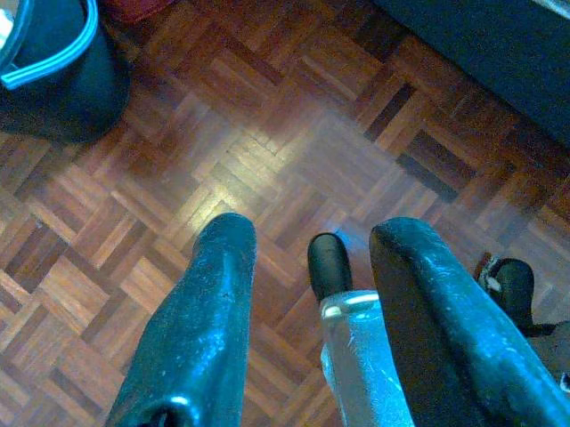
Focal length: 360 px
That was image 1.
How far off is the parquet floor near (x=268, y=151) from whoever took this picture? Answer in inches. Around 26.1 in.
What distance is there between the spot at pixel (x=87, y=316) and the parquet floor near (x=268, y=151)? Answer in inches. That's roughly 18.3 in.
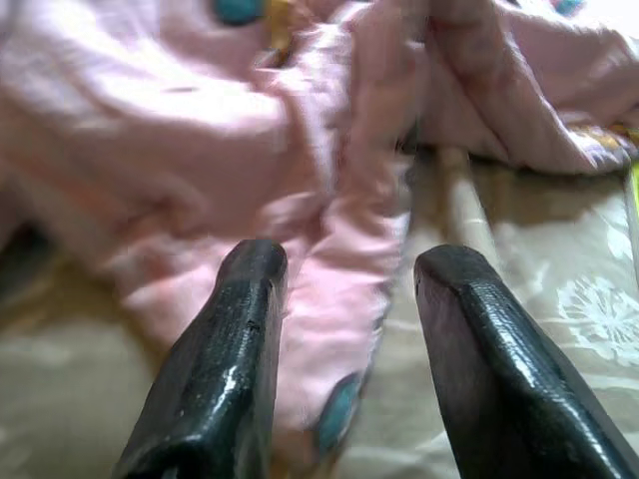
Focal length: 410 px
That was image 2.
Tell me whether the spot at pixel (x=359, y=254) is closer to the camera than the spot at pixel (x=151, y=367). No.
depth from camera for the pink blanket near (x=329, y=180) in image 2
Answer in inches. Its depth is about 8.9 in.
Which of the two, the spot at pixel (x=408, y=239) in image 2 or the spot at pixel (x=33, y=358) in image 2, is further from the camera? The spot at pixel (x=408, y=239) in image 2 is further away.
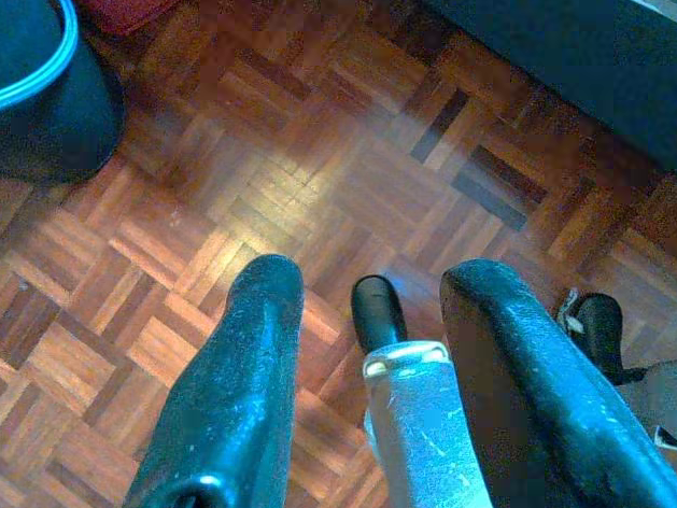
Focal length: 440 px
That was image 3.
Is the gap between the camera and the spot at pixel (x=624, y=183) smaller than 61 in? Yes.
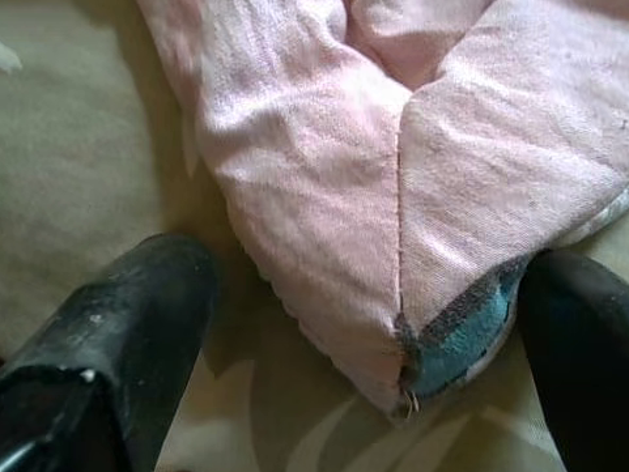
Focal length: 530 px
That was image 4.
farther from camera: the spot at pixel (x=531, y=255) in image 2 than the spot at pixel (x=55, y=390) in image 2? Yes.
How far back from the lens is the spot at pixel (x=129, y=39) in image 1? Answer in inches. Depth: 26.8 in.
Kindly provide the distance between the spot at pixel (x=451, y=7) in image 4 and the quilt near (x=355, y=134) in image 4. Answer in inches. Approximately 1.5 in.
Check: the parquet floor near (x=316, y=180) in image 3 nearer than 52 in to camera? Yes.
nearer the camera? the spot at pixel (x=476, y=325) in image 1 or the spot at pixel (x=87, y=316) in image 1 I'd say the spot at pixel (x=476, y=325) in image 1.
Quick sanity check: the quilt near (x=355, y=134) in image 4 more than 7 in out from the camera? No.
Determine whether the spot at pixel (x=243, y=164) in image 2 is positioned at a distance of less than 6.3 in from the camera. No.
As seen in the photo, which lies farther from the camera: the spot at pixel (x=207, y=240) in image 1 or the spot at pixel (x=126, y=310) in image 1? The spot at pixel (x=126, y=310) in image 1.
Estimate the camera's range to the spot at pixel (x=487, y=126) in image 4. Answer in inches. Approximately 3.7 in.
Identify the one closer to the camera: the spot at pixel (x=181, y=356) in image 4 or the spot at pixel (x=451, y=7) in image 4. Pretty sure it's the spot at pixel (x=181, y=356) in image 4.
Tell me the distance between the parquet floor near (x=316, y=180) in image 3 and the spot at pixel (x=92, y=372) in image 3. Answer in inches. The distance is about 18.2 in.
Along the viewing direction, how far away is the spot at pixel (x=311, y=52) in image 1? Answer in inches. Its depth is about 26.0 in.
